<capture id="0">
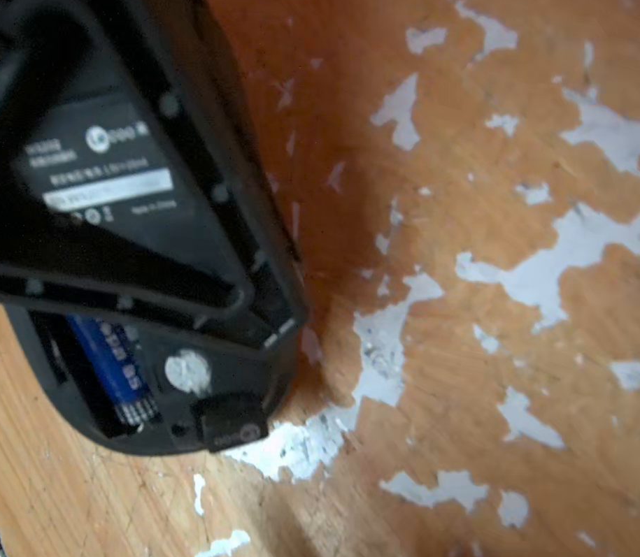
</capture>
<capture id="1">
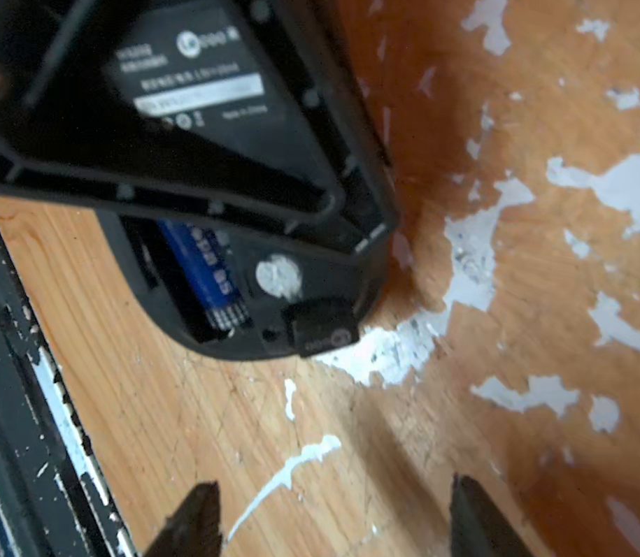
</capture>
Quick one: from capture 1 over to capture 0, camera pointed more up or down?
Up
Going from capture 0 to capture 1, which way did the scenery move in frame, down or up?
Up
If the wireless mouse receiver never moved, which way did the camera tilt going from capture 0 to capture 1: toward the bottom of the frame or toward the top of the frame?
Toward the bottom of the frame
